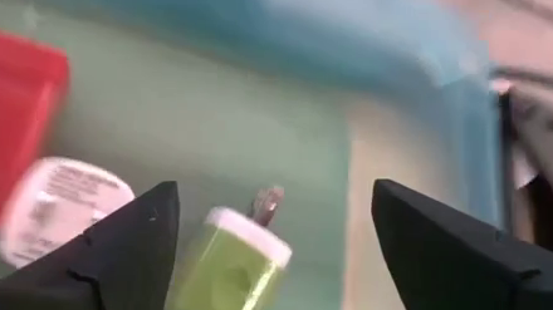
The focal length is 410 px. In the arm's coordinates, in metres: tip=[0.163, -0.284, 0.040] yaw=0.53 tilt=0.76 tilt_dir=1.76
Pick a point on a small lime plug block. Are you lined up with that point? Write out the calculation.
Small lime plug block: pixel (235, 267)
Spot straight below the gripper: (253, 210)
Gap right in the picture: about -0.006 m
Gap up in the picture: about -0.018 m
Picture right, in the arm's axes = (cos(yaw), sin(yaw)) = (cos(0.53), sin(0.53)) = (0.863, 0.506)
Picture up, in the arm's axes = (-sin(yaw), cos(yaw)) = (-0.506, 0.863)
Move = gap right * picture right + gap up * picture up = -0.006 * (0.863, 0.506) + (-0.018) * (-0.506, 0.863) = (0.004, -0.019) m
Target = tip + move = (0.163, -0.284) + (0.004, -0.019) = (0.167, -0.303) m
Distance to move = sqrt(0.004^2 + (-0.019)^2) = 0.019 m
Lined up (within 0.02 m)? 0.019 < 0.02, so yes
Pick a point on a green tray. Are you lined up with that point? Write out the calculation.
Green tray: pixel (401, 152)
Spot straight below the gripper: (253, 210)
Gap right in the picture: about 0.084 m
Gap up in the picture: about 0.035 m
Picture right, in the arm's axes = (cos(yaw), sin(yaw)) = (cos(0.53), sin(0.53)) = (0.863, 0.506)
Picture up, in the arm's axes = (-sin(yaw), cos(yaw)) = (-0.506, 0.863)
Move = gap right * picture right + gap up * picture up = 0.084 * (0.863, 0.506) + 0.035 * (-0.506, 0.863) = (0.055, 0.073) m
Target = tip + move = (0.163, -0.284) + (0.055, 0.073) = (0.218, -0.211) m
Distance to move = sqrt(0.055^2 + 0.073^2) = 0.091 m
Lined up (within 0.02 m)? 0.091 >= 0.02, so no
